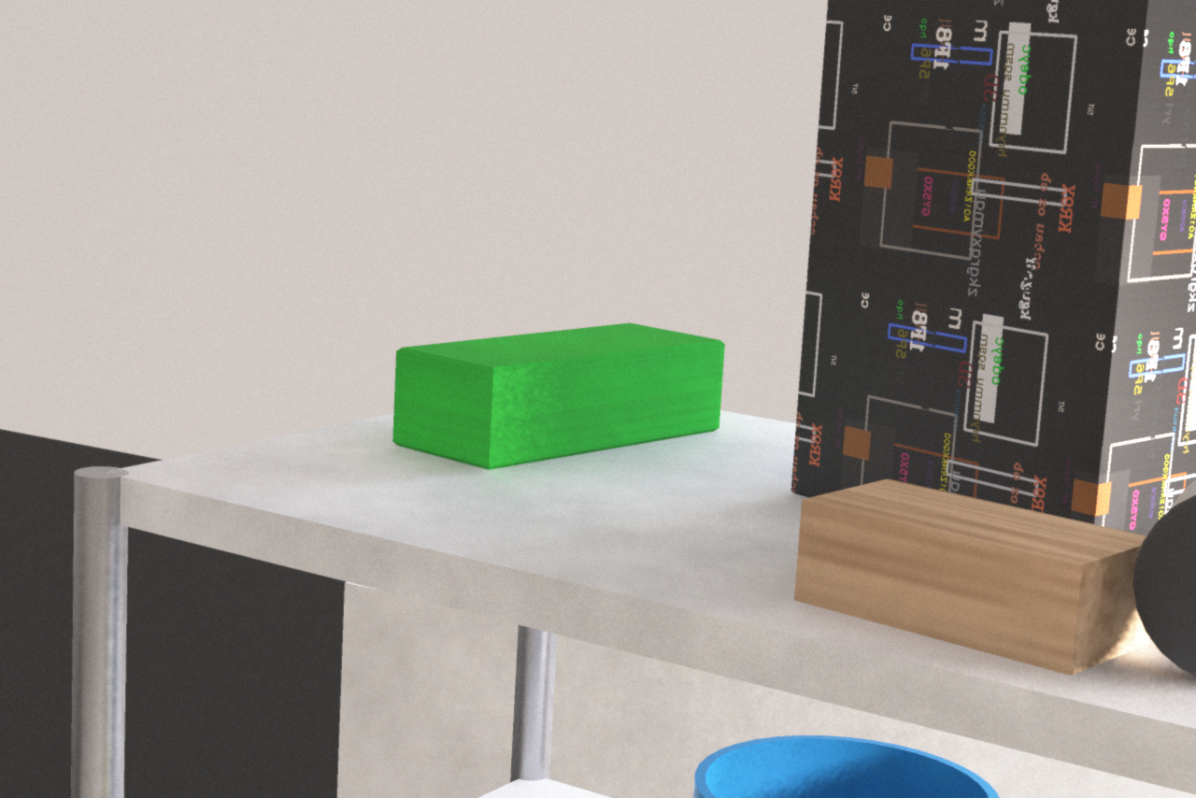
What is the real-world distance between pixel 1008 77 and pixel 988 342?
0.071 m

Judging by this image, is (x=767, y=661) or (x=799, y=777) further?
(x=799, y=777)

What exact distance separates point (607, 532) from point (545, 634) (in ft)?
0.784

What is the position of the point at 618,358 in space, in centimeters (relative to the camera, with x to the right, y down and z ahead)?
(0.6, -1.3, 66.5)

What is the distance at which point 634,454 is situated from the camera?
666 mm

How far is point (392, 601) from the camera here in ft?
4.073

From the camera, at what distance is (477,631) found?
121.6 cm

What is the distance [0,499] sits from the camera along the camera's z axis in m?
5.898

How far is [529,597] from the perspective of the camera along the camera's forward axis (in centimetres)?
52.2

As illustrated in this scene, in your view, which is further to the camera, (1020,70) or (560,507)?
(560,507)

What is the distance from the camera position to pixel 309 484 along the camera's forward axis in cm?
60.1

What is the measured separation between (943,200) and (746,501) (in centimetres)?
10.5

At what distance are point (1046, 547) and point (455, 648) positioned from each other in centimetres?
78.2

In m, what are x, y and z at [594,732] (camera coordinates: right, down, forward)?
(-0.002, 0.188, 1.187)

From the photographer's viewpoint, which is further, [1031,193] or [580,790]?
[580,790]

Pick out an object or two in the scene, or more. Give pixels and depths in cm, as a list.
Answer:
- block (555, 393): 64.6 cm

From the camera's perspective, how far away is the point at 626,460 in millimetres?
657

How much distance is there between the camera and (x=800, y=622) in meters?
0.491
